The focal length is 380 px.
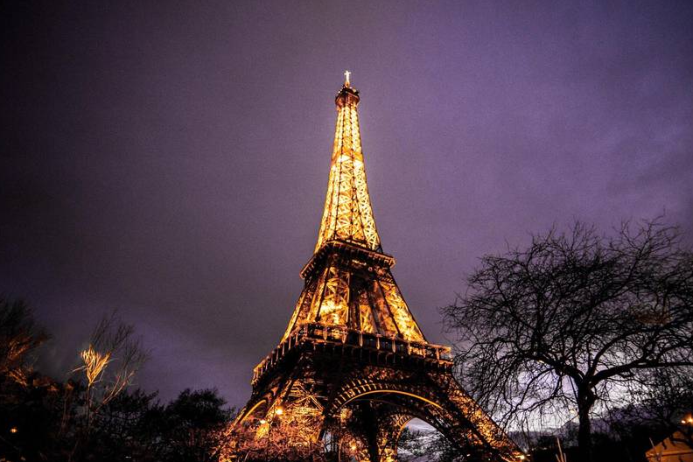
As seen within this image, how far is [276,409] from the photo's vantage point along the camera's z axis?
1738 cm

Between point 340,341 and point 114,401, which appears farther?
point 114,401

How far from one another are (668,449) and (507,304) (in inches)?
1148

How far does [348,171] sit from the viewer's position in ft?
113

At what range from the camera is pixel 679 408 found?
7.51 m

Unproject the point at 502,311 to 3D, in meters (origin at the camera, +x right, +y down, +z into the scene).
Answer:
(3.08, 1.61, 7.71)

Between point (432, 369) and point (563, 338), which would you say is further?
point (432, 369)

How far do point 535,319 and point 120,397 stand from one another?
3462 cm

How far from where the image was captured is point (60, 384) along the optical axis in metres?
18.0

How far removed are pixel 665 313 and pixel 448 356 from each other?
60.2ft

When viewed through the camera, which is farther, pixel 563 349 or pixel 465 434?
pixel 465 434

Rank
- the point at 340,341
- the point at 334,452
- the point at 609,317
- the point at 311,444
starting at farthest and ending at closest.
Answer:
1. the point at 334,452
2. the point at 340,341
3. the point at 311,444
4. the point at 609,317

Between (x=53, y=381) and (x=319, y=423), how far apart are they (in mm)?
12581

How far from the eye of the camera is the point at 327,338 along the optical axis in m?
20.4

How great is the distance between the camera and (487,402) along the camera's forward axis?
25.2ft

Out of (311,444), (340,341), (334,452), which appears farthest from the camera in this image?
(334,452)

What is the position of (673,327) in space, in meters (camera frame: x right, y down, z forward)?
(4.97, 1.48, 6.08)

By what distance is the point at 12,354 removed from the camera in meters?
14.7

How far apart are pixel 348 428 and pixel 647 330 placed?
26.1 m

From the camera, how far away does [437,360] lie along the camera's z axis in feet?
75.0

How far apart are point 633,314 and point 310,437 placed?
15221 millimetres

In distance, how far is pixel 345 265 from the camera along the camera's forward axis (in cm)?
2758

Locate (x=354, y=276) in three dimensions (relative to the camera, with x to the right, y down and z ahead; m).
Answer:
(0.57, 3.50, 28.84)
